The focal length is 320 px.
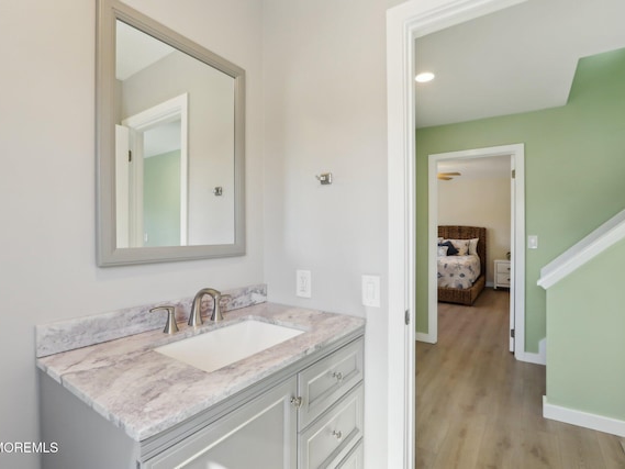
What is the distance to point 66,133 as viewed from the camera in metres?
0.95

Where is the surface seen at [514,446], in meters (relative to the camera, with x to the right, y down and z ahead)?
(1.21, 1.27, 1.96)

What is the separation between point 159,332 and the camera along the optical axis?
3.75 ft

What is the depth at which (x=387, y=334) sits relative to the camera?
50.9 inches

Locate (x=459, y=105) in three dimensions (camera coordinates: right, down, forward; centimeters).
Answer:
(139, -122, 307)

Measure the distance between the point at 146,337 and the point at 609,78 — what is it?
4071 mm

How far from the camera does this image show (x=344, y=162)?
140 cm

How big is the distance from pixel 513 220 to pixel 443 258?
8.43ft

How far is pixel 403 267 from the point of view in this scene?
1.25 metres

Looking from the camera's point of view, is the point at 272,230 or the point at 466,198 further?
the point at 466,198

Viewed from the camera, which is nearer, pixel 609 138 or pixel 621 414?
pixel 621 414

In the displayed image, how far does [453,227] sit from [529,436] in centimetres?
568

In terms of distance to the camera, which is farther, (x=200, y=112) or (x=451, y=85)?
(x=451, y=85)

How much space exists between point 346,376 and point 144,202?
1014 mm

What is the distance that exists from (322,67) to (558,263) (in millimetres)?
2746

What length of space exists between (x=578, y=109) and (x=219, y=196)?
3.43 metres

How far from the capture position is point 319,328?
1.21m

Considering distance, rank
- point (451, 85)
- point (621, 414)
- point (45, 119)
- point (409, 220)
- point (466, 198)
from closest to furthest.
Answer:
point (45, 119), point (409, 220), point (621, 414), point (451, 85), point (466, 198)

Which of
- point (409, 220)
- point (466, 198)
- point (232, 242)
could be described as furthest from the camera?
point (466, 198)

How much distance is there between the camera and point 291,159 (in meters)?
1.56

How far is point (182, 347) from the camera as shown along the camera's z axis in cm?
112

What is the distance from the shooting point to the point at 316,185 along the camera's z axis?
58.2 inches

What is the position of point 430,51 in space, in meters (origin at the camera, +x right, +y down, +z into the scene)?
(0.76, -1.19, 2.09)
